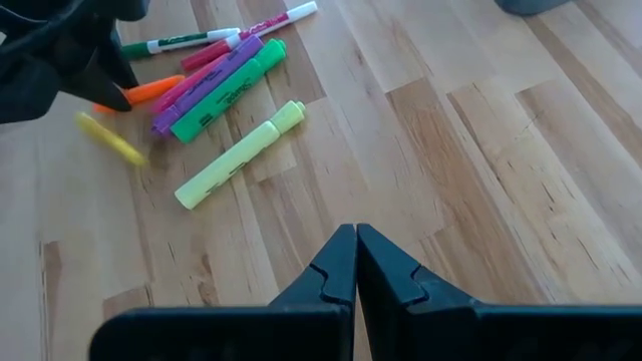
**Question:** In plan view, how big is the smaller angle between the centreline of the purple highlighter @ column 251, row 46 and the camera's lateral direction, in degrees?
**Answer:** 45

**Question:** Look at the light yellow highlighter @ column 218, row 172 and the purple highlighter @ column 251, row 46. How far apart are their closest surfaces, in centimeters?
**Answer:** 5

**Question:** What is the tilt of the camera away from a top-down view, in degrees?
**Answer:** 20

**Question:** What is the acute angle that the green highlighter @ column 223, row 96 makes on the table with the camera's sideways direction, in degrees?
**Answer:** 44

